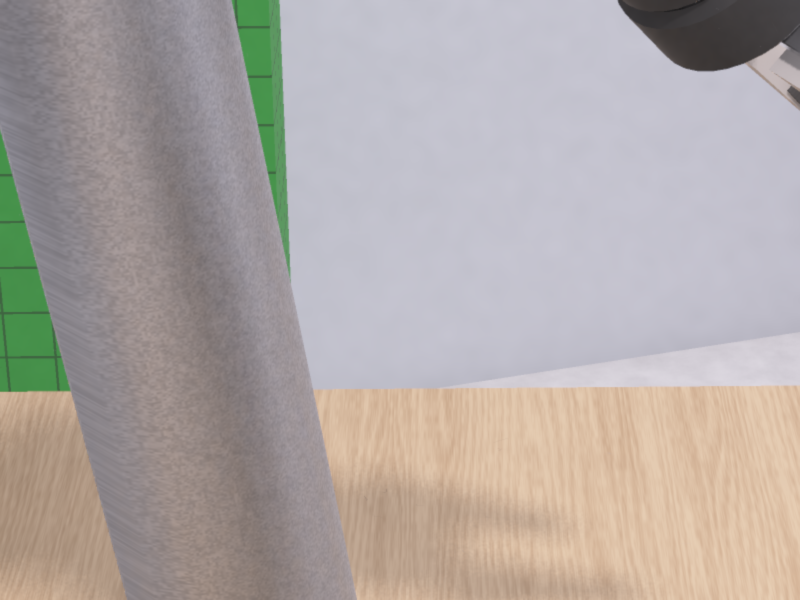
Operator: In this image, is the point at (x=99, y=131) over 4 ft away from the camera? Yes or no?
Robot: No
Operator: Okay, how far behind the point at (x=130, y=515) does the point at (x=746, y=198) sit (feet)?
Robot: 8.8 ft
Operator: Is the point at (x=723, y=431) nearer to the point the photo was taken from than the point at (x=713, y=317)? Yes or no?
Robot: Yes
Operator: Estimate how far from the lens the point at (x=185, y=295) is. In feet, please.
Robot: 2.6 ft
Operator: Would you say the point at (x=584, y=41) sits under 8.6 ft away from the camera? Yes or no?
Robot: No
